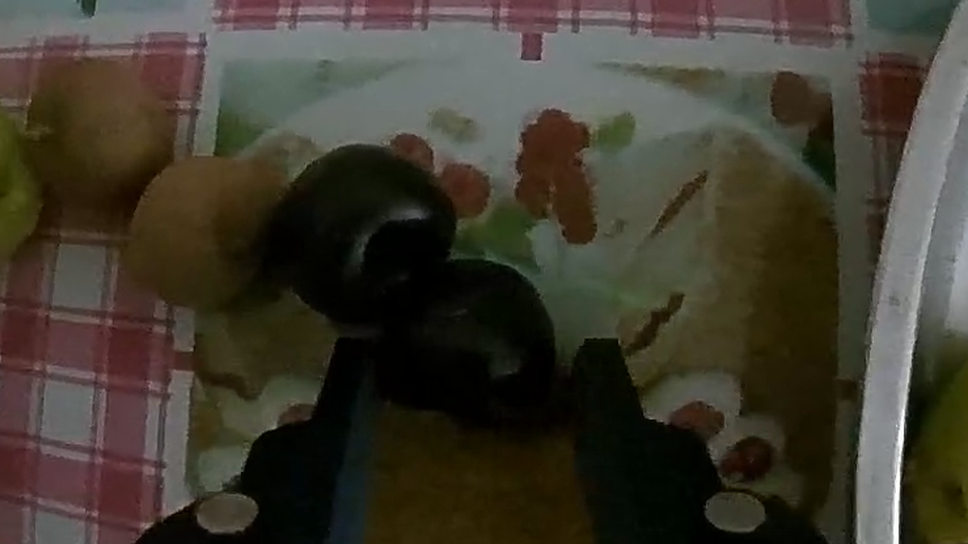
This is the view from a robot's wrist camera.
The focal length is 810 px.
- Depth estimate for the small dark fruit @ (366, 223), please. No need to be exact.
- 4 inches
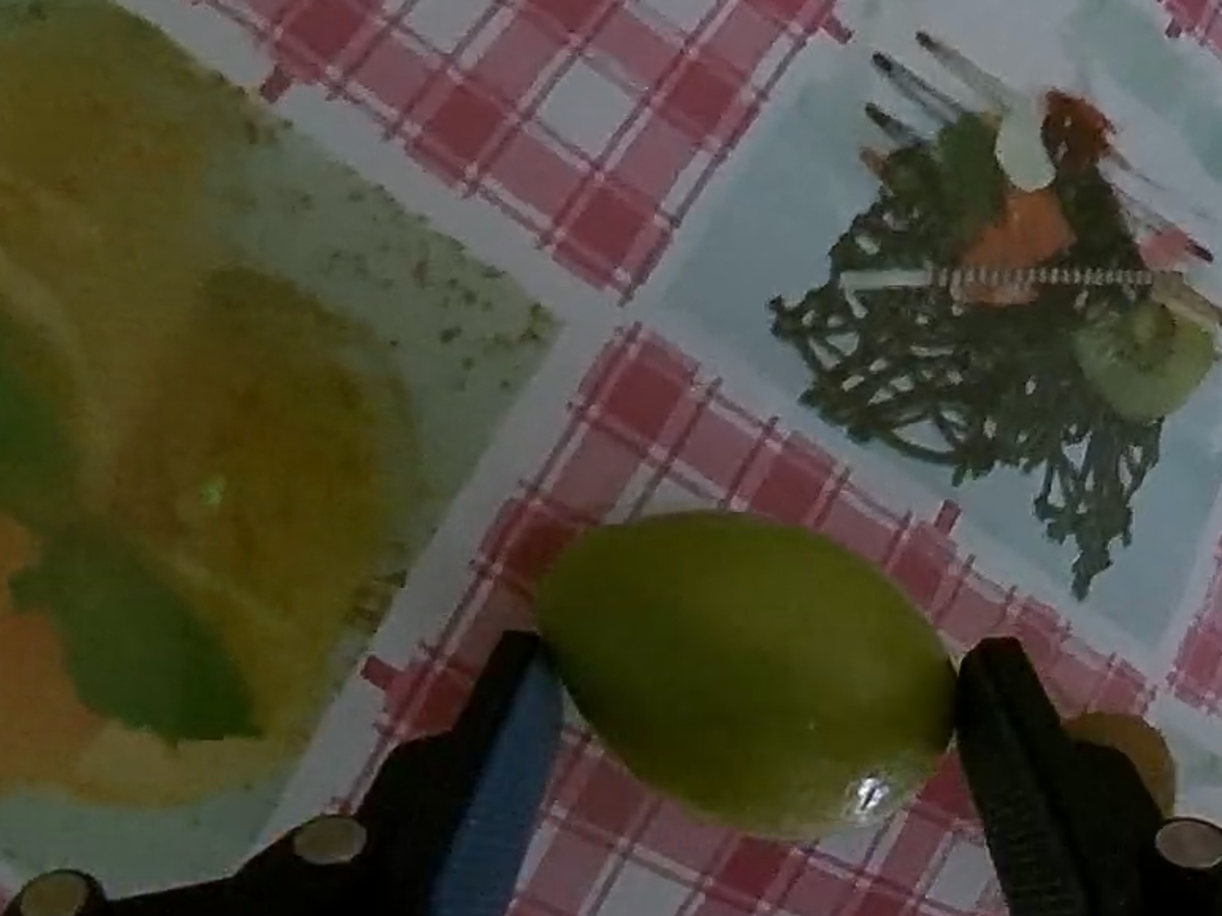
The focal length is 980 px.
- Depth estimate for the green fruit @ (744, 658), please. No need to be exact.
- 4 inches
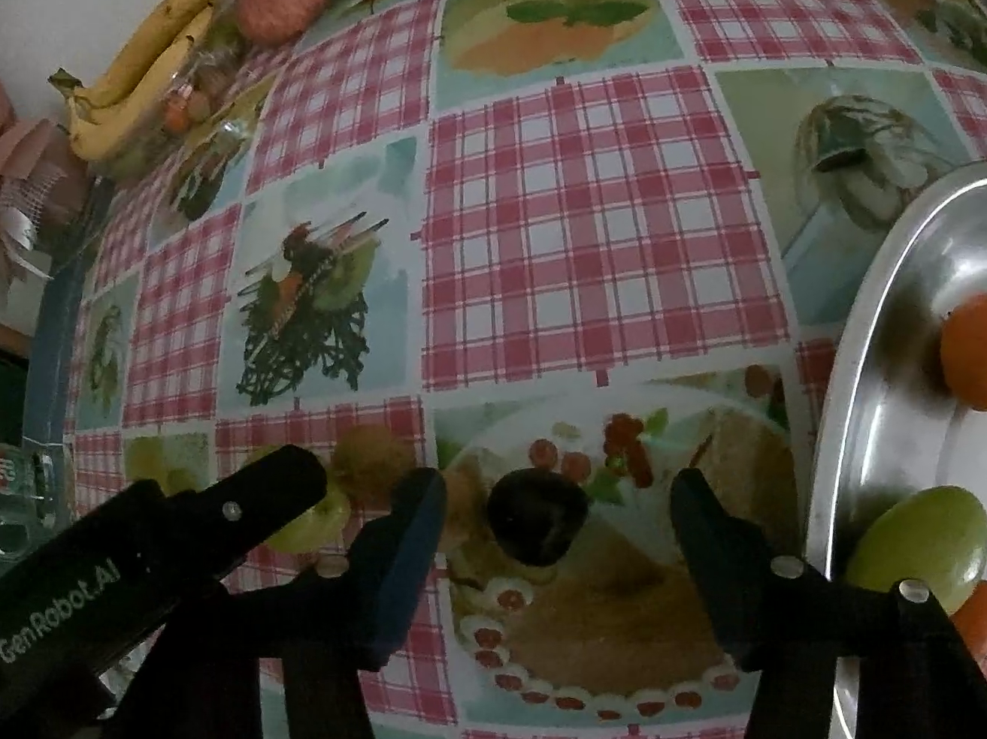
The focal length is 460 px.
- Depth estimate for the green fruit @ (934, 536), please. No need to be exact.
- 3 inches
